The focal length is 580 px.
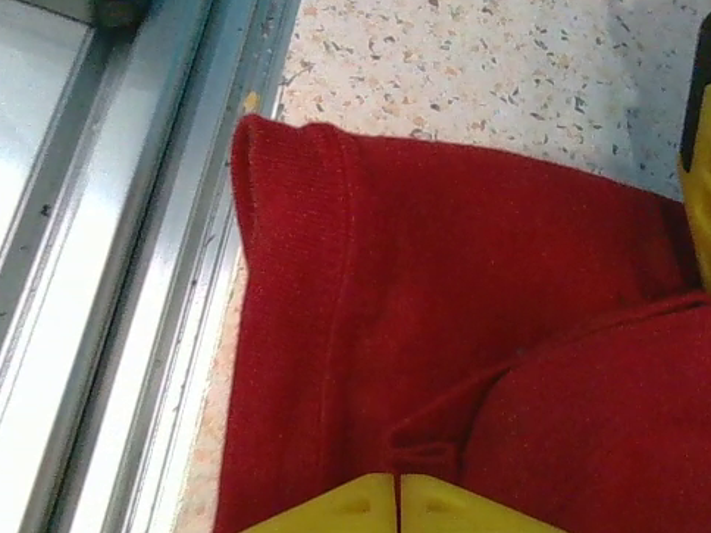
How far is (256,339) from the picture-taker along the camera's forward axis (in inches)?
4.45

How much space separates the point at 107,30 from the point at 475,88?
0.093 m

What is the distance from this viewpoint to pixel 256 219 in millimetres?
117

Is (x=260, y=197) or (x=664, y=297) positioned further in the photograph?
(x=664, y=297)

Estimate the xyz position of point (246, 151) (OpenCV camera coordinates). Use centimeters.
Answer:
(-2.2, -2.3, 11.8)

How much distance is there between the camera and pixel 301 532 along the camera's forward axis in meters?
0.071

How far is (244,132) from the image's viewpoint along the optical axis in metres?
0.118

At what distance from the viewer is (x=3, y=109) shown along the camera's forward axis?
123 mm

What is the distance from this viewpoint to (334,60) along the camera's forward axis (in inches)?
5.90

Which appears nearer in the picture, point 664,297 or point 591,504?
point 591,504

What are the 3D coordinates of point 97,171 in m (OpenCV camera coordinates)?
(-0.054, -0.020, 0.125)

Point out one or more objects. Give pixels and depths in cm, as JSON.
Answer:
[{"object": "t-shirt", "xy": [507, 301], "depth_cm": 12.9}, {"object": "metal rail", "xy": [96, 228], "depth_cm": 12.1}]

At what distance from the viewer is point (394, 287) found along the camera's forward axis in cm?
12.1

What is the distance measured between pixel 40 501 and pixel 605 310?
125 millimetres

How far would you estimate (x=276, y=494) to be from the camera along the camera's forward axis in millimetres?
108

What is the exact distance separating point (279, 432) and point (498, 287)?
2.25 inches

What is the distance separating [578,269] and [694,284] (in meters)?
0.041
